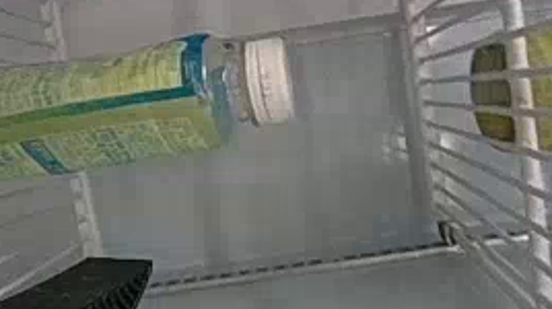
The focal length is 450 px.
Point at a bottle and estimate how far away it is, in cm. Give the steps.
Position in the image: (50, 120)
Edges: (105, 60), (122, 164)
Size in the image = sqrt((122 - 105)**2 + (164 - 60)**2) = 105 px
Real size ~ 4.9 cm
Distance from the camera = focal length * real size / size in the image = 450 * 4.9 / 105 = 21.0 cm
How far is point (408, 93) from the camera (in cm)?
37.5
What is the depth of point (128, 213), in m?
0.37
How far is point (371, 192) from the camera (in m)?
0.38
